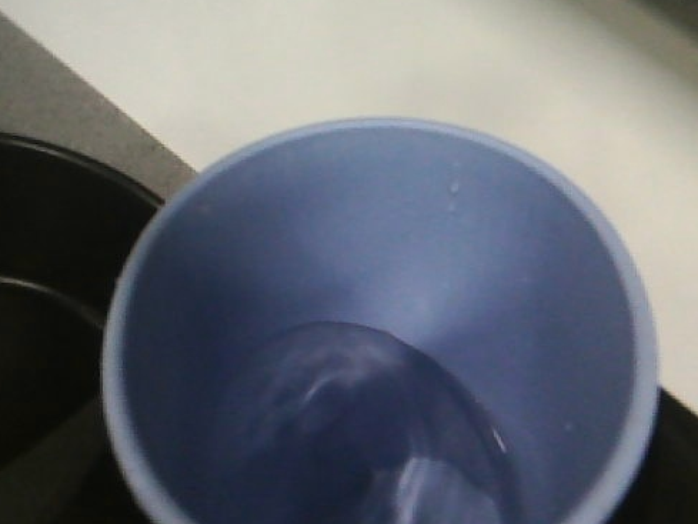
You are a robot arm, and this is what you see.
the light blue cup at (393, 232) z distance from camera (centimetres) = 13.3
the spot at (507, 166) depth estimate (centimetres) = 12.0
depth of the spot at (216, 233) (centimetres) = 11.4
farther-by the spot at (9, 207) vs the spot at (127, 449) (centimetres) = 22.1
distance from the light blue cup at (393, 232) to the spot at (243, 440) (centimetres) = 4.7
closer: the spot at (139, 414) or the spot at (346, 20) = spot at (139, 414)
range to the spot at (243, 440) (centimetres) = 13.2
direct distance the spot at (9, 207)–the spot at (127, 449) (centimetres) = 25.5
